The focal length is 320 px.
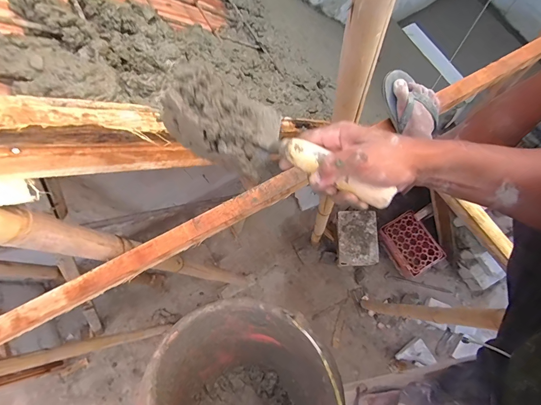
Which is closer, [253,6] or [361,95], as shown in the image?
[361,95]

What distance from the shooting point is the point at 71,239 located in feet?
2.038

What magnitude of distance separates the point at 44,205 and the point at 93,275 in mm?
591

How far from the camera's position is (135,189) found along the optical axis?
2373 millimetres

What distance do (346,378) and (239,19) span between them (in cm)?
254.7

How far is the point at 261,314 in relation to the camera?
58.5 cm

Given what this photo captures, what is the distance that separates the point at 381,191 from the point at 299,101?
63.6 cm

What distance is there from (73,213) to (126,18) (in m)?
1.957

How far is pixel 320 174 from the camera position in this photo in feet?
1.038

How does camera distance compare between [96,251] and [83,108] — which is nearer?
[83,108]

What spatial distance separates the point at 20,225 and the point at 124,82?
0.279m

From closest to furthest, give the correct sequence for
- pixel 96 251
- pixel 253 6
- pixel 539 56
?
pixel 96 251 < pixel 539 56 < pixel 253 6

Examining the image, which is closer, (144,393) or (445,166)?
(445,166)

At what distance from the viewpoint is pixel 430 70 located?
180.9cm

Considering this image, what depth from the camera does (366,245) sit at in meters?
2.528

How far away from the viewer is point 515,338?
18.12 inches

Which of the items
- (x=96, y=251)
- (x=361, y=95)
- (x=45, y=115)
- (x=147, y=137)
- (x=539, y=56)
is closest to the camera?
(x=45, y=115)

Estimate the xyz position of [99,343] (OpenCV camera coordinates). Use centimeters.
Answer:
(-94.7, 78.5, 182.9)

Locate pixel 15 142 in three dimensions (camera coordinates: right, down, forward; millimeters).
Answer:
(-334, -79, 439)

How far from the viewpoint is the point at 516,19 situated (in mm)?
2024

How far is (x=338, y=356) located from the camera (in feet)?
8.279

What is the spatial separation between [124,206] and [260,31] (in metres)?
1.831

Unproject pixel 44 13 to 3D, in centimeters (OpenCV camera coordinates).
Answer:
(-37.3, -31.5, 55.2)
